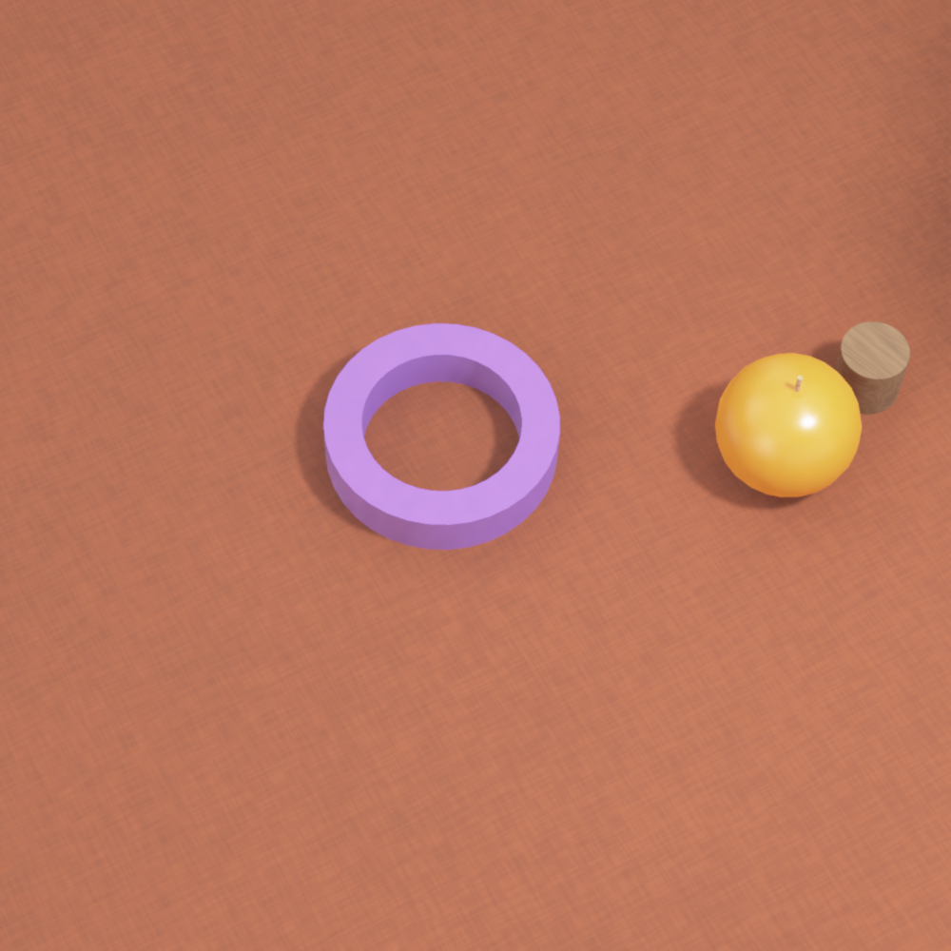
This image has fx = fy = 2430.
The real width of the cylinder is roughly 32 mm.
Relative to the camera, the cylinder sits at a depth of 1163 mm.
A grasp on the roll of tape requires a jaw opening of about 110 mm.
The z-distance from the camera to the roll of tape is 1128 mm.
